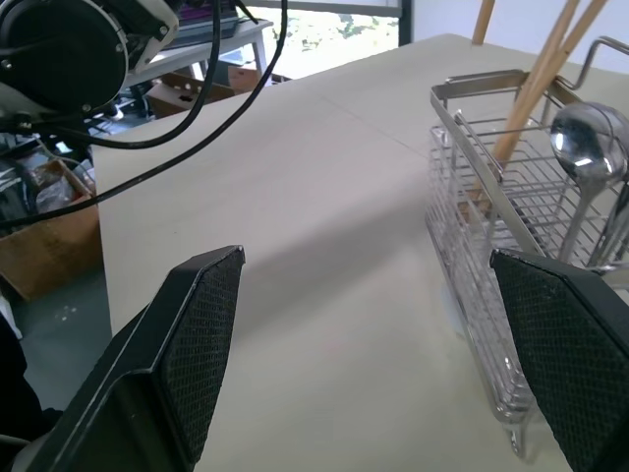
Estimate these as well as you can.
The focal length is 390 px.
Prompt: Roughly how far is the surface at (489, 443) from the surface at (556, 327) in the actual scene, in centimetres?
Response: ~19.1cm

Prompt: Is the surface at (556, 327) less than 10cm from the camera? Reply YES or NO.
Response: YES

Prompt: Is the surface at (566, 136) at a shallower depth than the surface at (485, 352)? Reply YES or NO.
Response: YES

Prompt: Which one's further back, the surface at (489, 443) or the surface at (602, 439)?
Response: The surface at (489, 443)

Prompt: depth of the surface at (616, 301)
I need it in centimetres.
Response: ~6.6cm

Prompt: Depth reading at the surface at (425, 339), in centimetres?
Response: ~28.3cm

